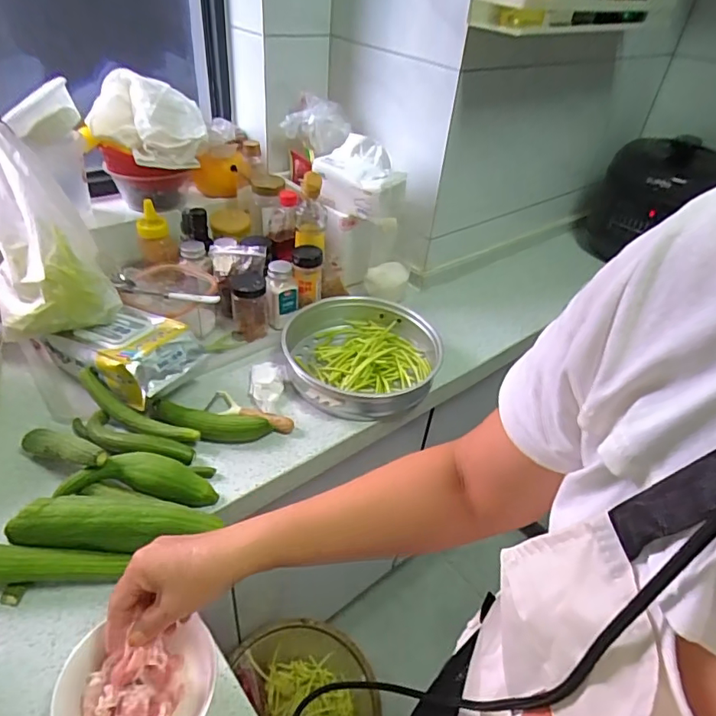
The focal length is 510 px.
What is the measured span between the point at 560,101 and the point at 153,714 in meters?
1.19

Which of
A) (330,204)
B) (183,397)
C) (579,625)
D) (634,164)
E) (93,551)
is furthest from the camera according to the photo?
(634,164)

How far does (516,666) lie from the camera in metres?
0.30

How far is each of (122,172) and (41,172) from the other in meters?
0.24

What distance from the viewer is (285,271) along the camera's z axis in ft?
2.89

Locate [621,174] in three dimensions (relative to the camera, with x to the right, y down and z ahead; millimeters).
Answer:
(611, -425, 1185)

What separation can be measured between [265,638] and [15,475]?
567 millimetres

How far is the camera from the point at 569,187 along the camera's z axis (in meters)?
1.27

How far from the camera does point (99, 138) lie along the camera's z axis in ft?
3.04

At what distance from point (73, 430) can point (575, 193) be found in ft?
4.02

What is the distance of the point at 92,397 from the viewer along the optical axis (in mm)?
713

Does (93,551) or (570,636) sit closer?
(570,636)

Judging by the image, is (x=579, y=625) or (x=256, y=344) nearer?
(x=579, y=625)

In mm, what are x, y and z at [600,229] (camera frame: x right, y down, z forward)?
(582, -309, 1225)

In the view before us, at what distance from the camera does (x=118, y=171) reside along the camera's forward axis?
37.69 inches

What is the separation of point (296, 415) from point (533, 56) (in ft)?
2.47

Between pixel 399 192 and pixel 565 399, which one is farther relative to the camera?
pixel 399 192

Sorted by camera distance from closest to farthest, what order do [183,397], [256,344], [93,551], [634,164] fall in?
[93,551] < [183,397] < [256,344] < [634,164]

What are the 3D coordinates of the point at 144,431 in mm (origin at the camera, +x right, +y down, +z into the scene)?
(-292, 100, 699)

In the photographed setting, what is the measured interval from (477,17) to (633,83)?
599 mm

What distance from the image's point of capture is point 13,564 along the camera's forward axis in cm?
51.5

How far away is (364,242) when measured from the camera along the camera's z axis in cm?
98.2

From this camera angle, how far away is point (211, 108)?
1.22 m
